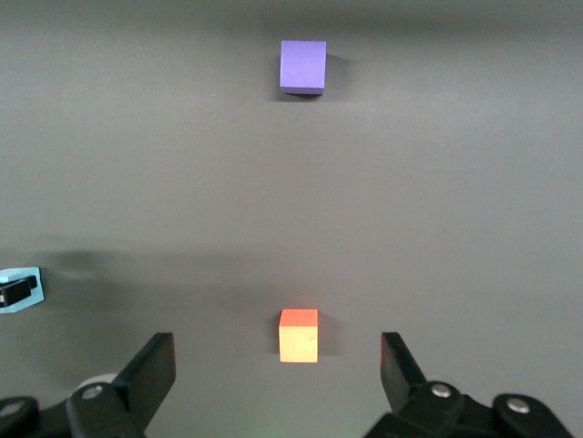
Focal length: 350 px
Give a pixel on a blue block, and its distance along the optical axis in centimetres. Answer: (37, 290), 60 centimeters
Give a pixel on a purple block, and its distance along the optical axis in centimetres. Answer: (302, 67), 48 centimeters
Tell me the distance from the viewpoint to the orange block. No need to be exact. Answer: 56 centimeters.
